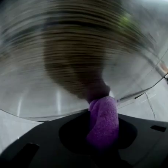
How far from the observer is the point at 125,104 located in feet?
1.21

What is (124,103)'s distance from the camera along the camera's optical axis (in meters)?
0.38

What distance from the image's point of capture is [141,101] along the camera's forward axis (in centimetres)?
37.1

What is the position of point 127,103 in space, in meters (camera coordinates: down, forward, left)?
(0.170, 0.373, -0.368)

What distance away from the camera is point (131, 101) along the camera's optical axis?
1.254 feet

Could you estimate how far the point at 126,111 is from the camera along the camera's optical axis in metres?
0.34

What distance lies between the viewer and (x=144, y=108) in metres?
0.33

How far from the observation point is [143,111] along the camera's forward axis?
31.8cm

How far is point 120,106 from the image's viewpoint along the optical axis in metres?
0.36

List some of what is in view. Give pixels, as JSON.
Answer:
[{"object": "purple cloth", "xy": [103, 117]}]
